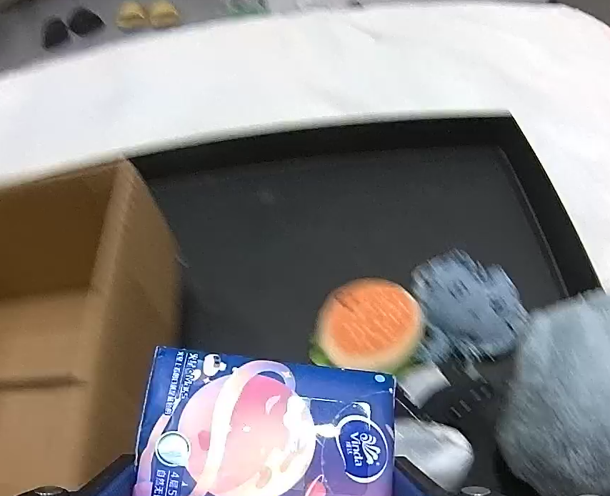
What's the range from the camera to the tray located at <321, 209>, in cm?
~35.8 cm.
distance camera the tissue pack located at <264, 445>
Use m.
~0.125 m.
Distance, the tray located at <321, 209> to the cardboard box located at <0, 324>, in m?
~0.225 m.
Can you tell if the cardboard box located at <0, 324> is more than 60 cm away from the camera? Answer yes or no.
No.
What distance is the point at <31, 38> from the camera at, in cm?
~194.1 cm.
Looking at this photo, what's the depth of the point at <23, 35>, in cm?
~200.0 cm.
